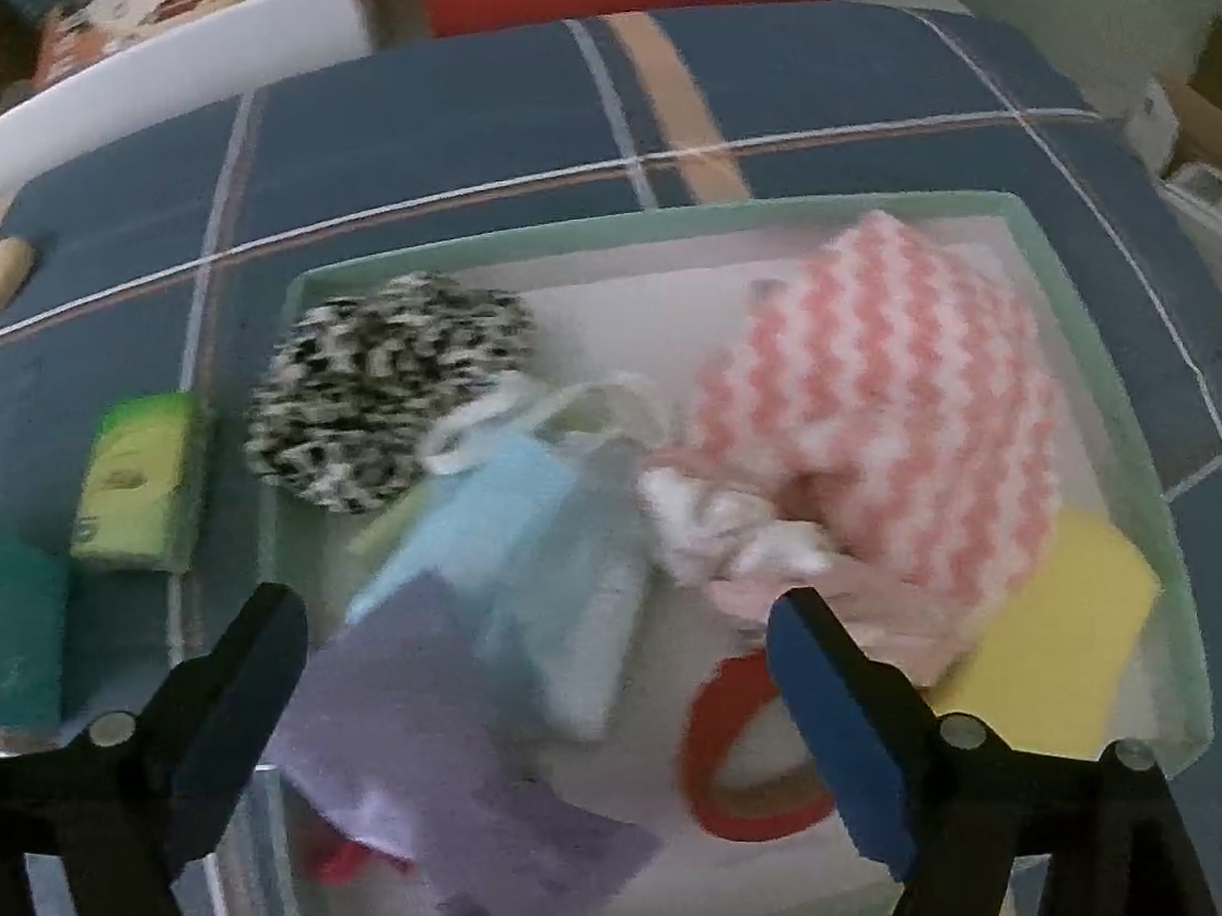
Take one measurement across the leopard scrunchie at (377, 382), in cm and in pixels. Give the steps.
Physical span: about 8.4 cm
Edge pixels: (277, 486), (463, 287)
Span in pixels = sqrt((463 - 277)^2 + (486 - 287)^2) = 272 px
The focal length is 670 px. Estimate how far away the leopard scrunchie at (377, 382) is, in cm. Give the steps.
Distance from the camera = focal length * physical span / span in pixels = 670 * 8.4 / 272 = 20.7 cm
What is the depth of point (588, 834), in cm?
13.9
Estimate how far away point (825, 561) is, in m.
0.129
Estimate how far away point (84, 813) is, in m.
0.051
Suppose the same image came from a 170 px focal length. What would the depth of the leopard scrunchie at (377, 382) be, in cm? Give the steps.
Distance from the camera = focal length * physical span / span in pixels = 170 * 8.4 / 272 = 5.2 cm
